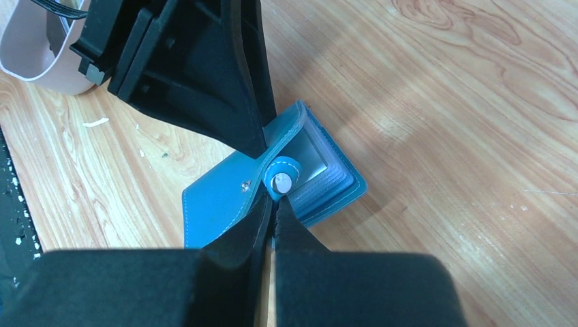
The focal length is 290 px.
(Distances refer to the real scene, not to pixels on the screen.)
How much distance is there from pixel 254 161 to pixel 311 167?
4.0cm

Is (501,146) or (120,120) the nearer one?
(501,146)

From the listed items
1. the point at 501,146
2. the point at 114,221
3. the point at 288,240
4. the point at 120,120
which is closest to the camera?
the point at 288,240

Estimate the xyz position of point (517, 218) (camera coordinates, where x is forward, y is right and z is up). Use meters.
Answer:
(0.151, 0.120, -0.029)

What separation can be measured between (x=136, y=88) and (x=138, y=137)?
131 millimetres

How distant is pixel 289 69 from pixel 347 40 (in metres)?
0.045

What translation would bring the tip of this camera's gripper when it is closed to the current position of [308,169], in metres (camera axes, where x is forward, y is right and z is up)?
(0.010, 0.018, 0.016)

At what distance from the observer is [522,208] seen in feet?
0.494

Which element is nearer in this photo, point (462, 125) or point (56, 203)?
point (462, 125)

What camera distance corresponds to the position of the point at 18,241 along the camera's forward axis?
0.928ft

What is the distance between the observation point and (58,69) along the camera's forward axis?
0.246m

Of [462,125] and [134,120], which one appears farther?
[134,120]

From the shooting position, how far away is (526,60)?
0.533 feet

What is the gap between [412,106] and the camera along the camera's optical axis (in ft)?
0.588

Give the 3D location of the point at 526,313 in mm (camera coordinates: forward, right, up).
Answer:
(142, 118, -74)

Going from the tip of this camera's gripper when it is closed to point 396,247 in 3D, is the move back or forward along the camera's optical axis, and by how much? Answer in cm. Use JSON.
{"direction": "forward", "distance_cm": 1.9}

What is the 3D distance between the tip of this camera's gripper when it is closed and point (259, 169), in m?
0.029

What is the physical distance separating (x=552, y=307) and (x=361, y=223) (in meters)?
0.096

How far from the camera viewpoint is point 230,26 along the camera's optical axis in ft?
0.398

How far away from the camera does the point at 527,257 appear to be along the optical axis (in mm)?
146

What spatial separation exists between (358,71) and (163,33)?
0.124 meters

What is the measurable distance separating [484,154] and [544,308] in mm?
79

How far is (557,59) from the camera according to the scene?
0.158 m

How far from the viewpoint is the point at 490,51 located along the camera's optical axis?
17.0 centimetres

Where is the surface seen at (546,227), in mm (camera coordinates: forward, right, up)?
(146, 131, -33)

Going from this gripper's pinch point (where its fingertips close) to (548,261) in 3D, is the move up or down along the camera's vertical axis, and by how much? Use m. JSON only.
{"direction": "down", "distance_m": 0.030}

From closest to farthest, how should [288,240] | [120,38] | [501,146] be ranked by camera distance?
[288,240] < [120,38] < [501,146]
